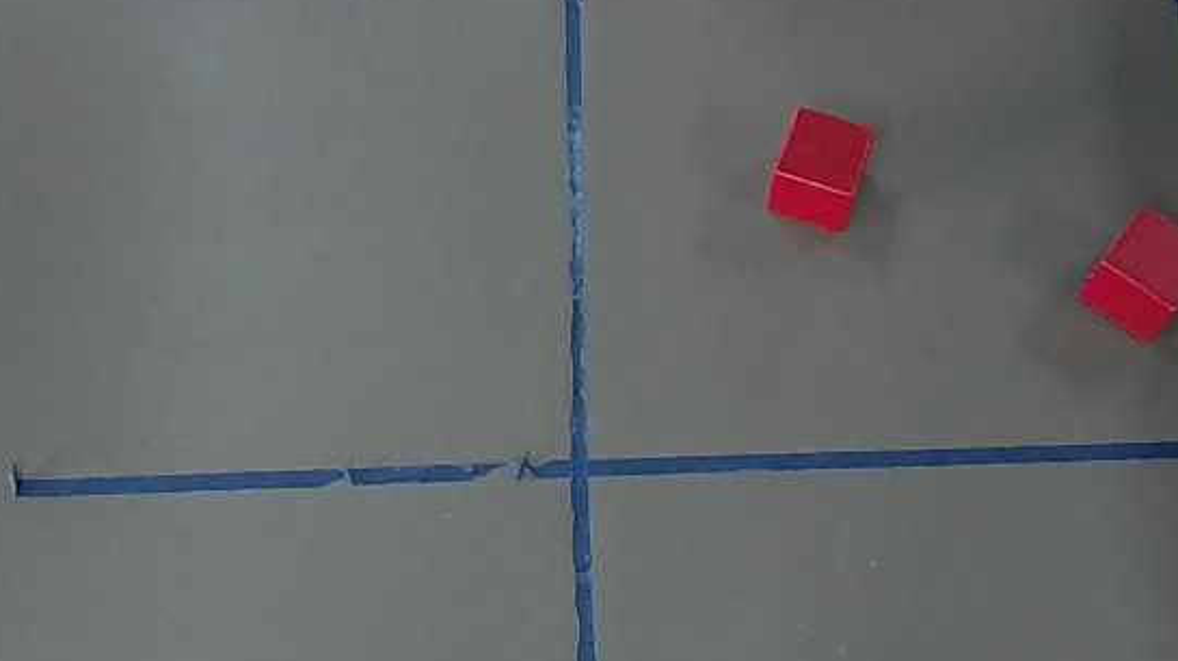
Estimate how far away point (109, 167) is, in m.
0.900
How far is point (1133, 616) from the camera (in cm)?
81.4
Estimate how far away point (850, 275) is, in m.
0.890
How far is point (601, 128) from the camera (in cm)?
92.2
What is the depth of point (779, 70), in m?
0.948
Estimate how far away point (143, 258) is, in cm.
87.6
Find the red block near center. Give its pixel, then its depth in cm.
(820, 171), 86.3 cm
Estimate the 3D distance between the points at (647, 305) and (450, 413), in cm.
13.0
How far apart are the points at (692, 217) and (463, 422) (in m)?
0.186
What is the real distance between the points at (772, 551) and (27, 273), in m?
0.462
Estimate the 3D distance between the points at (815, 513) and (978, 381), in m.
0.128
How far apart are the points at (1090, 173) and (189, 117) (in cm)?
55.9
